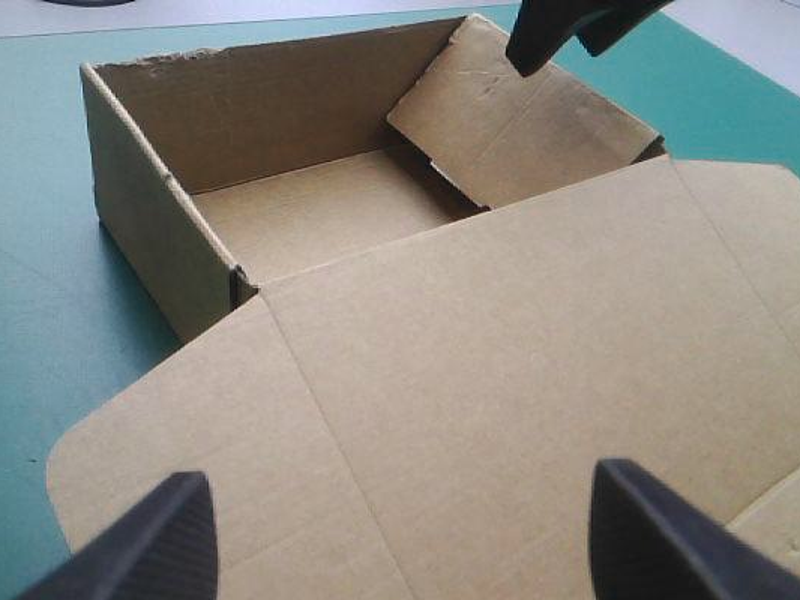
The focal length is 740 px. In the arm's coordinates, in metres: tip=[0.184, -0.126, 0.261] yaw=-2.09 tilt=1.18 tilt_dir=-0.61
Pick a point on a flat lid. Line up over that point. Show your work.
Flat lid: pixel (521, 407)
Spot straight below the gripper: below the image
Offset right in the image ≈ 0.081 m
Offset up in the image ≈ 0.138 m
Image right, in the arm's axes = (cos(yaw), sin(yaw)) = (cos(-2.09), sin(-2.09)) = (-0.496, -0.868)
Image up, in the arm's axes = (-sin(yaw), cos(yaw)) = (0.868, -0.496)
Move = offset right × image right + offset up × image up = 0.081 × (-0.496, -0.868) + 0.138 × (0.868, -0.496) = (0.080, -0.139) m
Goal = tip + move = (0.184, -0.126) + (0.080, -0.139) = (0.264, -0.265) m
Distance to move = √(0.080² + (-0.139)²) = 0.160 m
Lined up to begin with (within 0.02 m)? 0.160 ≥ 0.02, so no
